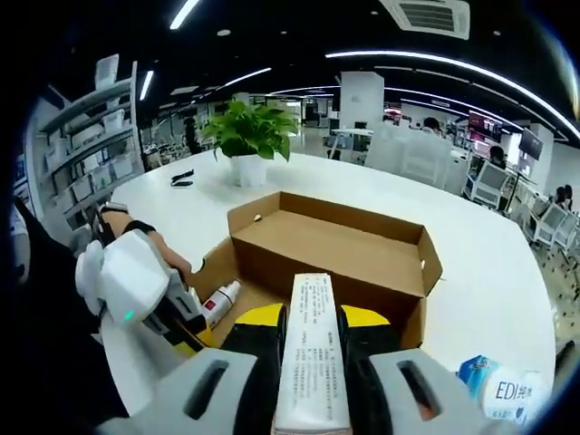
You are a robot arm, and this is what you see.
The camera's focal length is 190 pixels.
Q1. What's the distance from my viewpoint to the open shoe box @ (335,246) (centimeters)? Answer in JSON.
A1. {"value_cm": 28.5}

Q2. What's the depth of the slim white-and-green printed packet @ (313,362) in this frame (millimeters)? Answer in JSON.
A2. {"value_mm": 68}

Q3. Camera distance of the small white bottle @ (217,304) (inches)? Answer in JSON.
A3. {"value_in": 9.6}

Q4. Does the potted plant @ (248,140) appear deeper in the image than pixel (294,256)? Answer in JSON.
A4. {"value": true}

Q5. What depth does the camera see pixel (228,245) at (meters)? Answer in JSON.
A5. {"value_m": 0.280}

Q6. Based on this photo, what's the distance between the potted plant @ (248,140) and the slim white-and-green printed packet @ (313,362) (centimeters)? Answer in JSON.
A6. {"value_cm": 61.3}

